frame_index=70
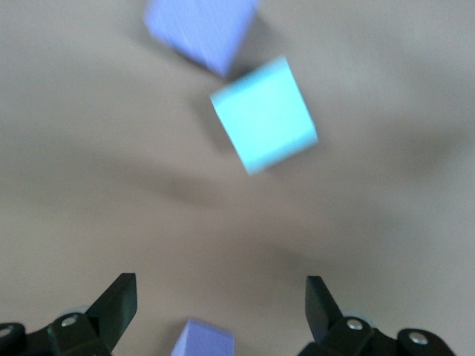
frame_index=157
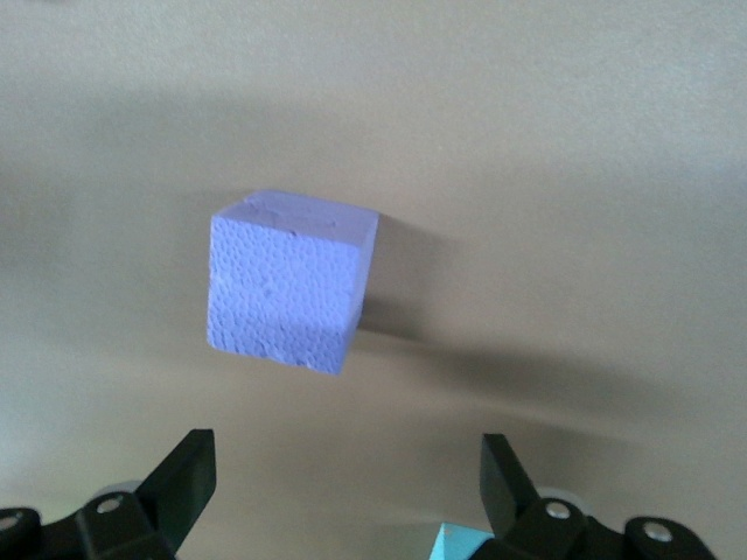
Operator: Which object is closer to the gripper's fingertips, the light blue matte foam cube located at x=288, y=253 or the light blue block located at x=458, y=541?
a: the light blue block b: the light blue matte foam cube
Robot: b
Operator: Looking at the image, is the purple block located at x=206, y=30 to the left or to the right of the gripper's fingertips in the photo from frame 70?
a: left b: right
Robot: a
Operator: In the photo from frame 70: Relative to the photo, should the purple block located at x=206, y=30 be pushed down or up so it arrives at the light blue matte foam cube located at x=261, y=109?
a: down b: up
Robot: a
